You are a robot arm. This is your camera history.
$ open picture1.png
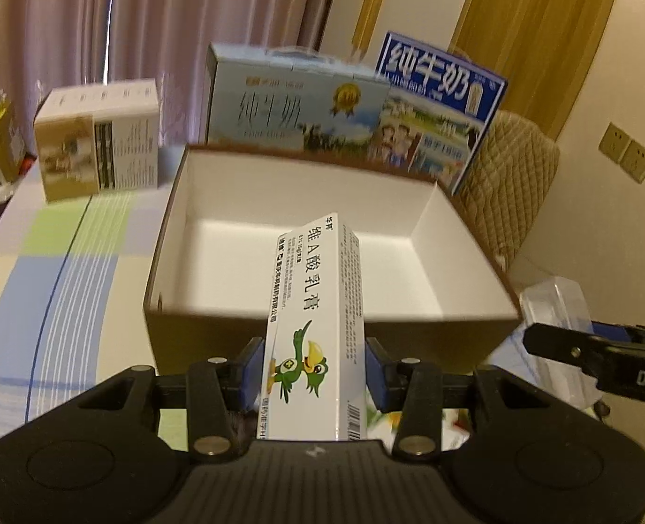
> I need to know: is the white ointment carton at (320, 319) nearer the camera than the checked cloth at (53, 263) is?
yes
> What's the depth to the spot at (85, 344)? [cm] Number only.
28.4
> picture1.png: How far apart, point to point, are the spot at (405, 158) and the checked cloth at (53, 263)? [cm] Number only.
60.4
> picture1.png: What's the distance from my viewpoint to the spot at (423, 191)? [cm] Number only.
48.1
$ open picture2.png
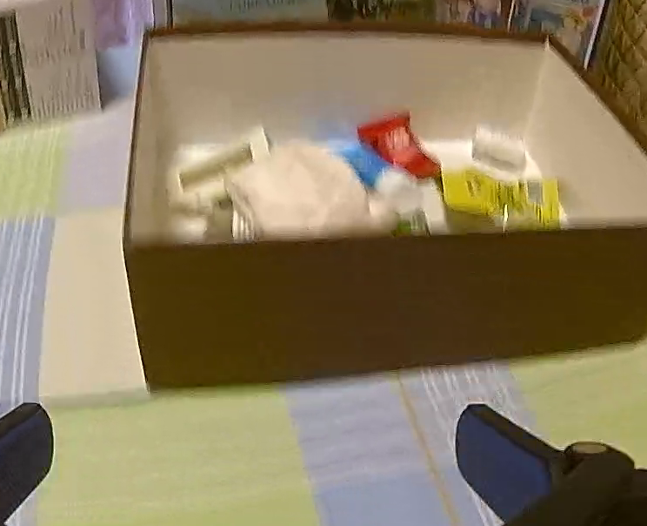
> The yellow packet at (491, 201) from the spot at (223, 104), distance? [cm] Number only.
23.0
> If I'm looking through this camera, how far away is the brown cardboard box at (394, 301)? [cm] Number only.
34.4
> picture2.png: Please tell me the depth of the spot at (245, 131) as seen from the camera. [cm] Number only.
53.6
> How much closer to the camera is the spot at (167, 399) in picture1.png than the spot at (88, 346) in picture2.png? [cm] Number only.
29.8
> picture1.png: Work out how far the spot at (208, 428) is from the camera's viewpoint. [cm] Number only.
6.5
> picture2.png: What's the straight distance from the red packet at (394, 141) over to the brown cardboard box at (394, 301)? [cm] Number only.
22.7
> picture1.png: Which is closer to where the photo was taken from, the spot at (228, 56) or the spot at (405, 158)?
spot at (228, 56)
